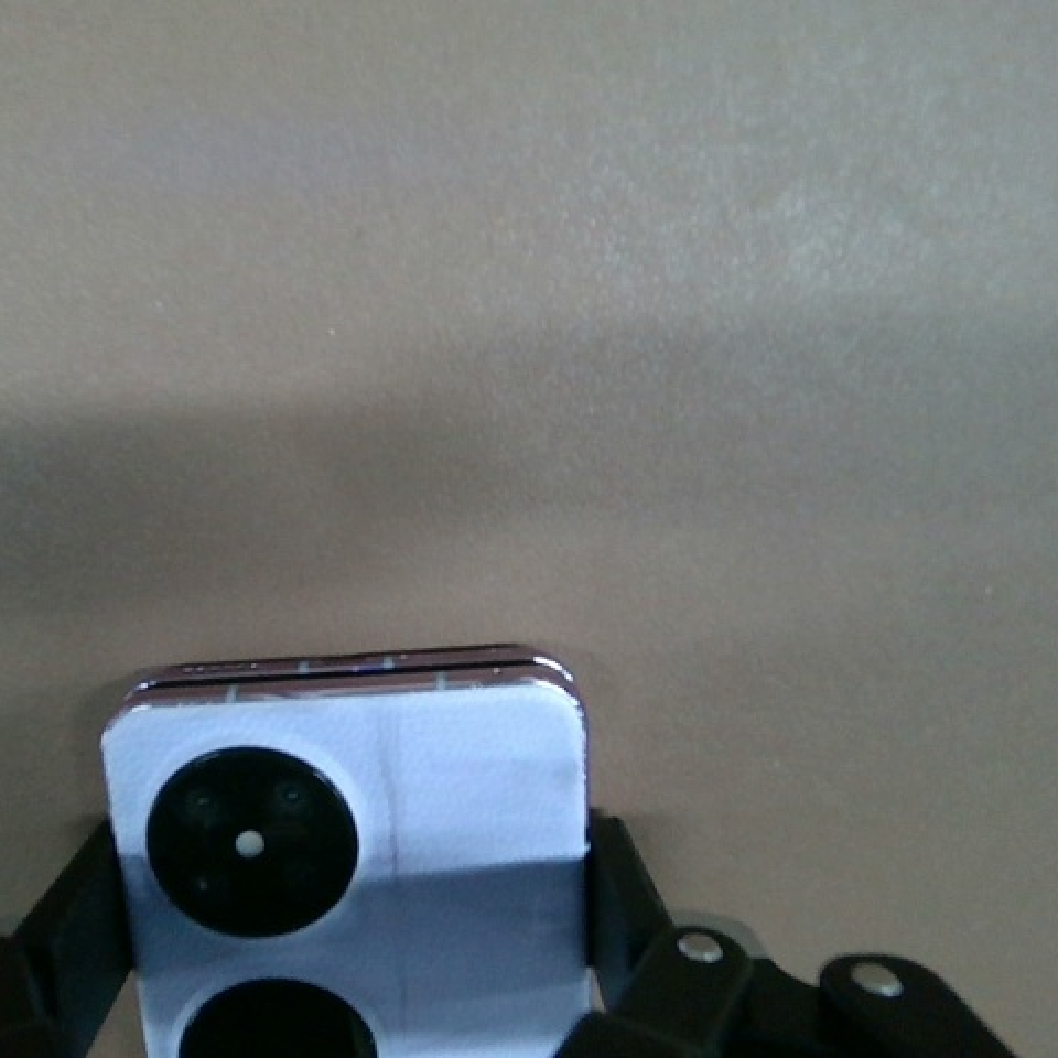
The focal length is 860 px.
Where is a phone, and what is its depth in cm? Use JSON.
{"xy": [358, 849], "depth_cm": 12.7}
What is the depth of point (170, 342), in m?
0.127
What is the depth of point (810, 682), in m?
0.141
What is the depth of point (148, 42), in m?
0.119
